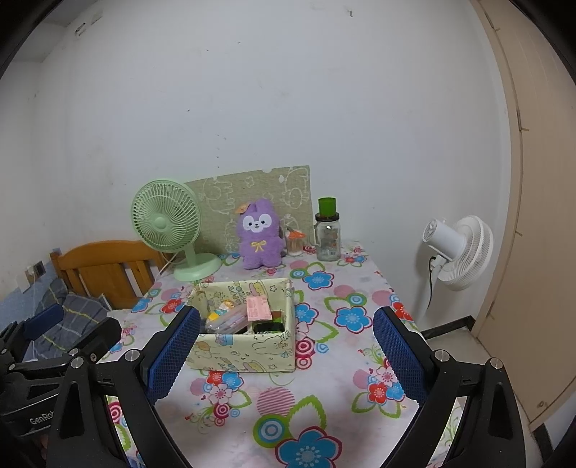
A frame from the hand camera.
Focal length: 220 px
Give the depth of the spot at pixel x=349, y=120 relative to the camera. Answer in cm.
63.1 cm
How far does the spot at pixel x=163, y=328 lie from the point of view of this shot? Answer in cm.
44.3 cm
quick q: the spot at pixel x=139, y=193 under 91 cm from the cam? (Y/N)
Y
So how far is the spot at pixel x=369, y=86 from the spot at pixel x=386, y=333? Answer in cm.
80.1 cm
